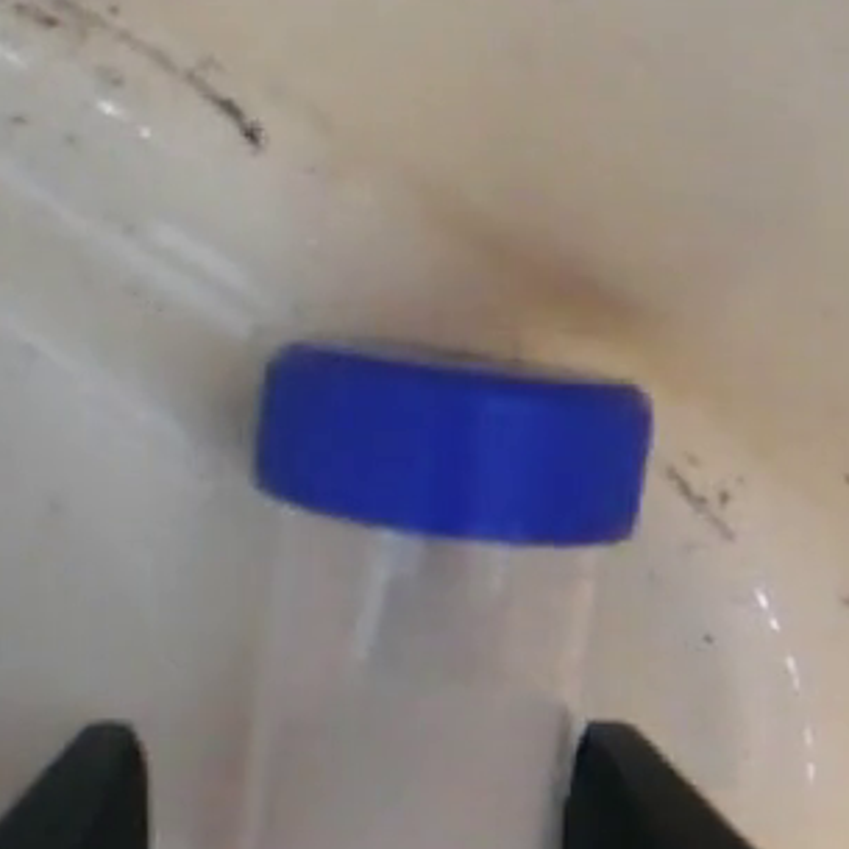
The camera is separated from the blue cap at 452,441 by 11 cm.
